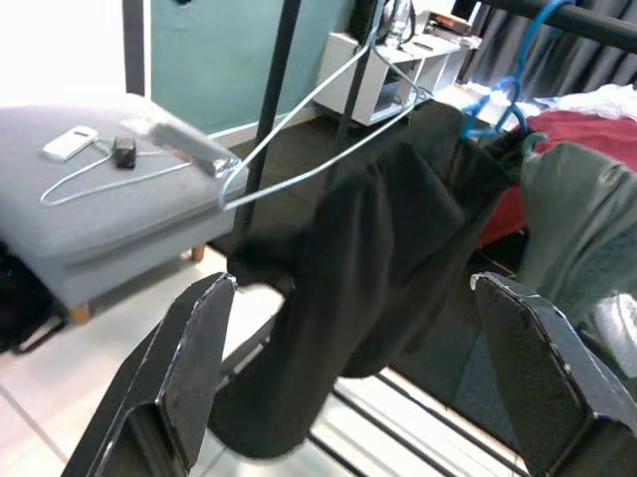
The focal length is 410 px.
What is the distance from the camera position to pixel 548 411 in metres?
0.075

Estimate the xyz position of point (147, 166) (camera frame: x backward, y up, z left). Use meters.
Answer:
(-0.850, 0.149, 0.362)

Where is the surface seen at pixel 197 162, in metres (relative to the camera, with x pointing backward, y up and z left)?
(-0.914, 0.169, 0.277)

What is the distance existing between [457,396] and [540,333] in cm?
113.7

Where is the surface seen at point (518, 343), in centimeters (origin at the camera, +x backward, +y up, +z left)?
(-8.6, -2.2, -4.2)

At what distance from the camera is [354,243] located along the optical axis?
1.078 ft

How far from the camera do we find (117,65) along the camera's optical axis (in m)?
1.105

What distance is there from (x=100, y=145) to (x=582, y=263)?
2.917ft

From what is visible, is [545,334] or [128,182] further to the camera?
[128,182]

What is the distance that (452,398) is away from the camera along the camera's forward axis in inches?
42.61

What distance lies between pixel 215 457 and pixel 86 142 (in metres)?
0.687

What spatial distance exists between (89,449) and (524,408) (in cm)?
7.8

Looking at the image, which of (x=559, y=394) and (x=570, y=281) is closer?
(x=559, y=394)

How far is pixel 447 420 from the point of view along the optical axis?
98.1 centimetres

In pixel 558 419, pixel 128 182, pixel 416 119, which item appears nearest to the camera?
pixel 558 419

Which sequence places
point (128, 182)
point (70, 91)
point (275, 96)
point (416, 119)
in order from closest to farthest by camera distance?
point (416, 119) → point (275, 96) → point (128, 182) → point (70, 91)

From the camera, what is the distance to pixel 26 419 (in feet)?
2.507

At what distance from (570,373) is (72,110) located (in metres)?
1.129

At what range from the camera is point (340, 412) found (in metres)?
0.920

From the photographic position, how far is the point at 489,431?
1020 millimetres

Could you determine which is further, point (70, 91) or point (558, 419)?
point (70, 91)

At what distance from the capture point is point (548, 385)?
0.247ft
